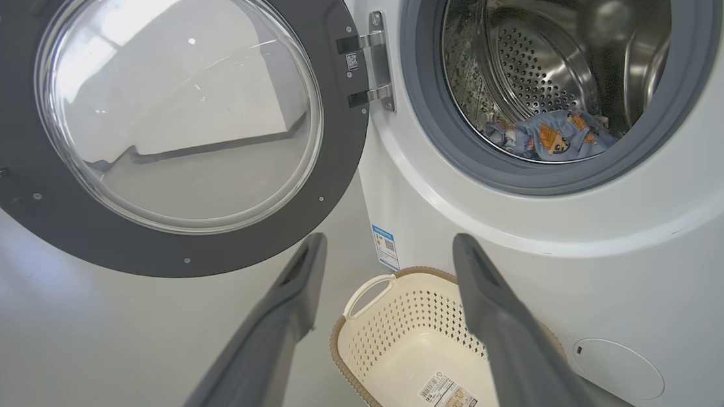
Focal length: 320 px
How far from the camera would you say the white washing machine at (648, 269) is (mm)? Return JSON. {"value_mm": 301}
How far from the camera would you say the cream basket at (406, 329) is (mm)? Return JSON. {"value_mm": 573}
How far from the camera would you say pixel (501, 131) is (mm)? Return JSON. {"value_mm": 508}
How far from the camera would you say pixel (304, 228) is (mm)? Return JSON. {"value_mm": 488}
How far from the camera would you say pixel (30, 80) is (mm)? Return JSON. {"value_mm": 291}
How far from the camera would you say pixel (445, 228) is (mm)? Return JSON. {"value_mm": 497}
